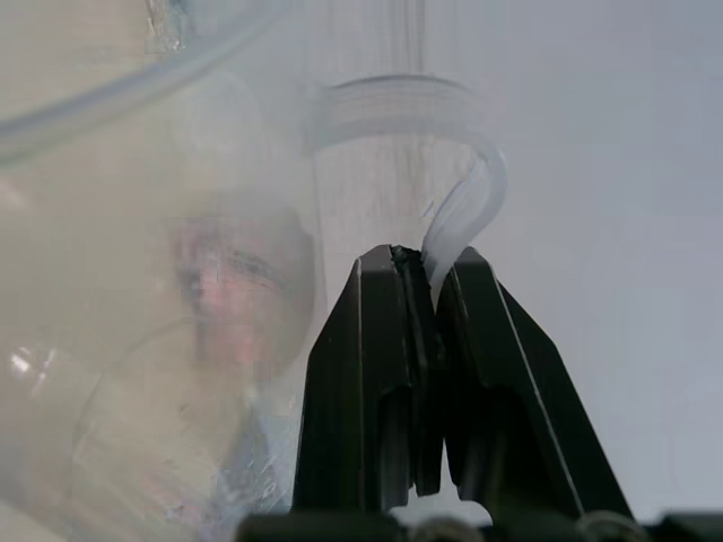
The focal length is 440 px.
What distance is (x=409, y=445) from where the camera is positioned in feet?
0.200

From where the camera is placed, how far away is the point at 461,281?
68 millimetres

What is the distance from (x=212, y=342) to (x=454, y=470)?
10.8 centimetres

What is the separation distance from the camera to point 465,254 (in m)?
0.072

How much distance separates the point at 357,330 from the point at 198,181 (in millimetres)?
103

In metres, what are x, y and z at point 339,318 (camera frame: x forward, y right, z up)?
(0.066, -0.003, -0.008)

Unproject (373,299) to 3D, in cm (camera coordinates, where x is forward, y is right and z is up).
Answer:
(6.6, 0.2, -0.5)

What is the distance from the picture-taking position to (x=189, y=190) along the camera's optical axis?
143 millimetres

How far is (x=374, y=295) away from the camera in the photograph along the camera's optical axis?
67 millimetres

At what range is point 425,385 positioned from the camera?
0.060m

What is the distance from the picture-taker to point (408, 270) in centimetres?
7.4

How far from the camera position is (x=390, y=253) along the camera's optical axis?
7.7 centimetres

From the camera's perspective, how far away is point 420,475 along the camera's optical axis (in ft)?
0.215

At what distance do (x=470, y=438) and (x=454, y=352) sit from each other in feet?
0.038

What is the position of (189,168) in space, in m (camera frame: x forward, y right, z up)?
(0.142, -0.056, 0.032)

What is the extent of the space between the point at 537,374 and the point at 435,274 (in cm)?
2.2
